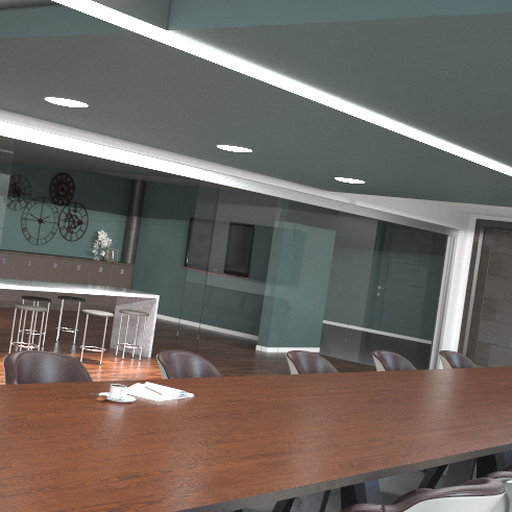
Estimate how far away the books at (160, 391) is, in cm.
382.1
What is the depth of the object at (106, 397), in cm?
353.0
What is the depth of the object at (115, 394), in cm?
356.6
